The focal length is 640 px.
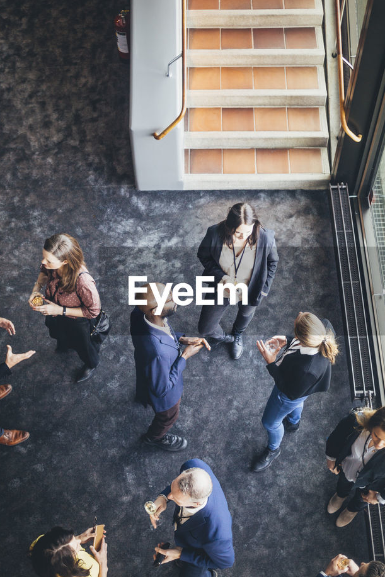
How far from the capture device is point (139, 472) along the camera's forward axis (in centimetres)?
487

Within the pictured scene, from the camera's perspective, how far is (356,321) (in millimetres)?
5416

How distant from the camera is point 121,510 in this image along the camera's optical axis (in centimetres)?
472

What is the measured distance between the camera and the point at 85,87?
6751 mm

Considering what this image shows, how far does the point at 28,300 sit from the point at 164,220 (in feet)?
4.73

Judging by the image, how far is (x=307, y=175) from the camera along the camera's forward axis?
611cm

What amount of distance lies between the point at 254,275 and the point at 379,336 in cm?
138

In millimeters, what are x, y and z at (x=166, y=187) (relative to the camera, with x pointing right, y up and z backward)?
(-253, 968, -6121)

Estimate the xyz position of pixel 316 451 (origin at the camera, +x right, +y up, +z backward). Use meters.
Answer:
(0.96, -1.26, -4.97)

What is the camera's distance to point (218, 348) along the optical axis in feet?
17.8

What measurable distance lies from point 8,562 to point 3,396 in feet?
4.07

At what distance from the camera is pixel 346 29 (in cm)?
594

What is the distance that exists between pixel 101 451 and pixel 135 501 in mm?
471

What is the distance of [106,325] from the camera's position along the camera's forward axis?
492cm

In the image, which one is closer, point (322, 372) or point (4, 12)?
point (322, 372)

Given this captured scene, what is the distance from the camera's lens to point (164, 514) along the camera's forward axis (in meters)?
4.70

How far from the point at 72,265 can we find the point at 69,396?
144cm

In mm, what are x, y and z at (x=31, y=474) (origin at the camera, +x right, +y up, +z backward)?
(-1225, -1416, -4842)

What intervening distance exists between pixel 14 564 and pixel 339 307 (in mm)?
3280

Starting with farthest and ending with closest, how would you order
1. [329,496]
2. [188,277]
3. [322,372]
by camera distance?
[188,277], [329,496], [322,372]

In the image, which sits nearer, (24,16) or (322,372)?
(322,372)

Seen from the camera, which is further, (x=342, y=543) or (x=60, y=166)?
(x=60, y=166)

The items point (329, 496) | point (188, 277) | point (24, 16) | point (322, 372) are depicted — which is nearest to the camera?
point (322, 372)
